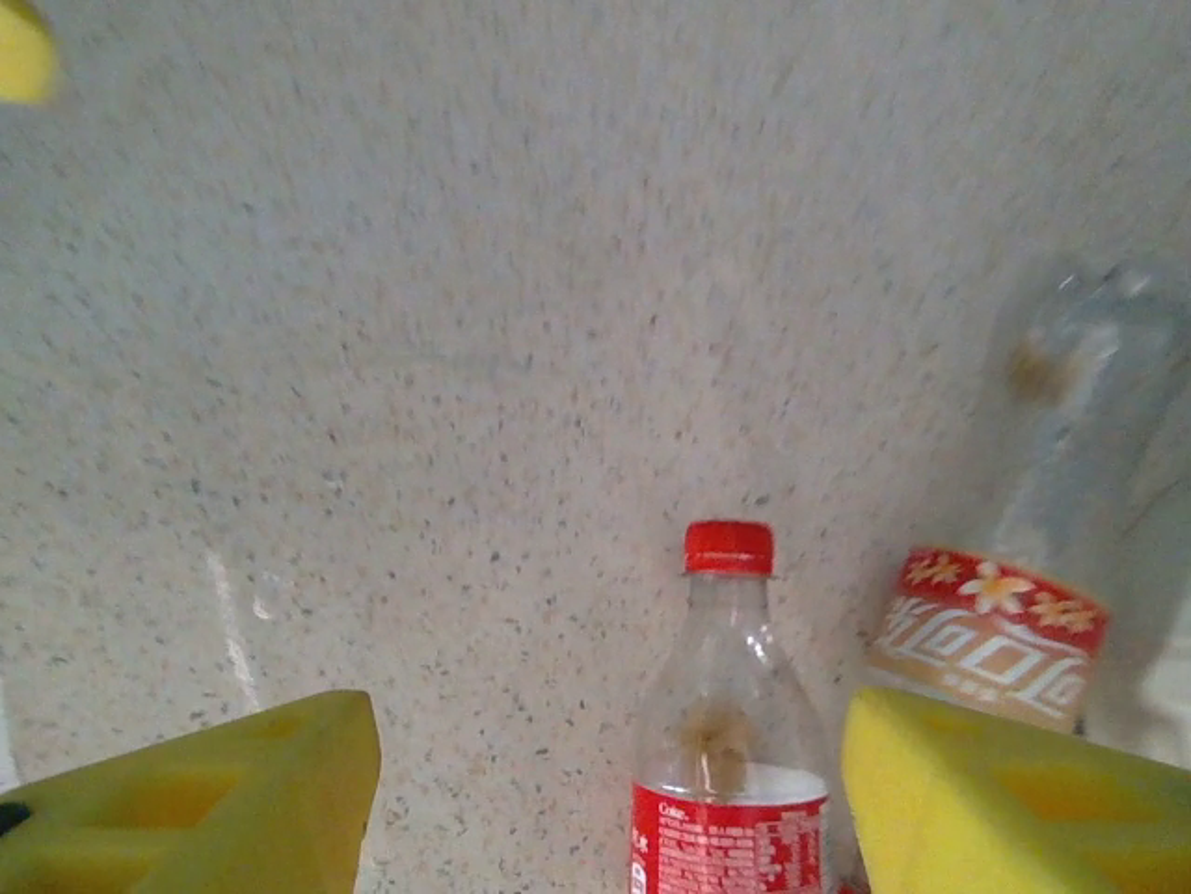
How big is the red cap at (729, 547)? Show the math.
Real span ≈ 2.8 cm
Edge pixels: (685, 547), (773, 547)
Span in pixels = 773 − 685 = 88 px
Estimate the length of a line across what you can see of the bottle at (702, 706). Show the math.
Real span ≈ 5.9 cm
Edge pixels: (641, 706), (810, 706)
Span in pixels = 810 − 641 = 169 px
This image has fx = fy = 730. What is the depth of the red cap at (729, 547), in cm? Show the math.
Depth = focal length × real span / span in pixels = 730 × 2.8 / 88 = 23.2 cm
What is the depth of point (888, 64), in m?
0.32
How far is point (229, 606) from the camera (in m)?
0.28
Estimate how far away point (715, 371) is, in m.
0.29
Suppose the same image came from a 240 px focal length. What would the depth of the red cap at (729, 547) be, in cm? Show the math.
Depth = focal length × real span / span in pixels = 240 × 2.8 / 88 = 7.6 cm
